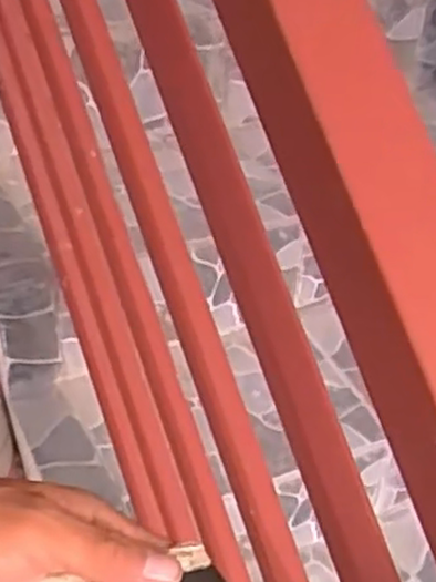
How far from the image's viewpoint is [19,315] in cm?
105.9

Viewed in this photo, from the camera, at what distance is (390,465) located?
117.2cm

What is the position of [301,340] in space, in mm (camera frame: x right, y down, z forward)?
(48, 29, 462)

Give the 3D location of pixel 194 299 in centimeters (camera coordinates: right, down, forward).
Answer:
(-1.8, 0.8, 62.6)

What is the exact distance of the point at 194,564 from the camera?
339mm

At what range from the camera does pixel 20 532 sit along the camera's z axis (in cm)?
30.2

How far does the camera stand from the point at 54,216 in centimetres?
99.9

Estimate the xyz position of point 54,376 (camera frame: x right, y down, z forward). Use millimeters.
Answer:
(-234, 124, 1154)

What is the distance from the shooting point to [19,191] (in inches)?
48.49

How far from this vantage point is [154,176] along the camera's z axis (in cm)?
63.1

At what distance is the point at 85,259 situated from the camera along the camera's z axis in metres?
0.891

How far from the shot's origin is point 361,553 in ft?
1.440
